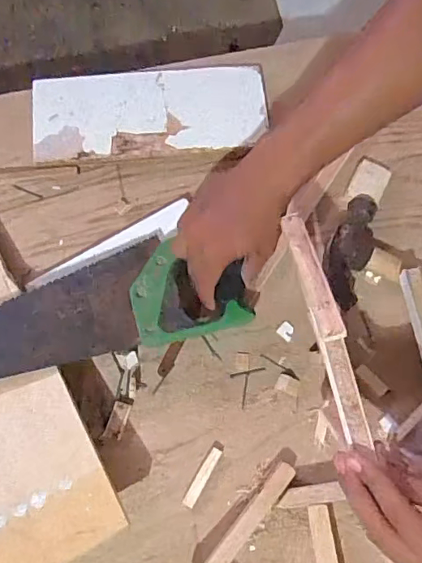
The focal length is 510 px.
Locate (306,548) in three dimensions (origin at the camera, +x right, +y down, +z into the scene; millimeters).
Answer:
(95, 267, 504)

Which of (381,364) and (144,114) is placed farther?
(144,114)

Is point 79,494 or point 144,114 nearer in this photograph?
point 79,494

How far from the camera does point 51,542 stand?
43.5 cm

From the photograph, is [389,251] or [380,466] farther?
[389,251]

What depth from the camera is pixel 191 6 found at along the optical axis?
1.804 metres

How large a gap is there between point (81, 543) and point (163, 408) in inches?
6.04

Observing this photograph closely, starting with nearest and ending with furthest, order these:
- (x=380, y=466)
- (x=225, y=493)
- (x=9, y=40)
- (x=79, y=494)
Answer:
(x=380, y=466) < (x=79, y=494) < (x=225, y=493) < (x=9, y=40)

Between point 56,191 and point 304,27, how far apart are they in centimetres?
122.5

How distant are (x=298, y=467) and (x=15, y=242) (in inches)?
15.91

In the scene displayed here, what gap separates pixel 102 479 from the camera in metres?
0.463

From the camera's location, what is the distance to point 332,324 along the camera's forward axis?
1.233ft

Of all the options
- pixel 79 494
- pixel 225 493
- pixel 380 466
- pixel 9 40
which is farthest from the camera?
pixel 9 40

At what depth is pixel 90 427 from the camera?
1.726ft

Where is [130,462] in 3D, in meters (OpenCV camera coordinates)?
(-0.084, 0.188, 0.525)

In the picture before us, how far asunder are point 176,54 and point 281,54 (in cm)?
106.7

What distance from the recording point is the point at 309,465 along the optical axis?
535 millimetres

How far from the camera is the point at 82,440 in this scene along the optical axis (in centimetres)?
47.9

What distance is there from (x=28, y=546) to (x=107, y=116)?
0.476m

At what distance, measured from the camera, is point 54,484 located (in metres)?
0.459

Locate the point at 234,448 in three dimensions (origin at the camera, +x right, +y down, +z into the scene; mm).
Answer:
(25, 174, 531)

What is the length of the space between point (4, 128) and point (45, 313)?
0.269 metres

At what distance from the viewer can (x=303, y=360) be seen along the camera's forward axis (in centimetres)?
56.6
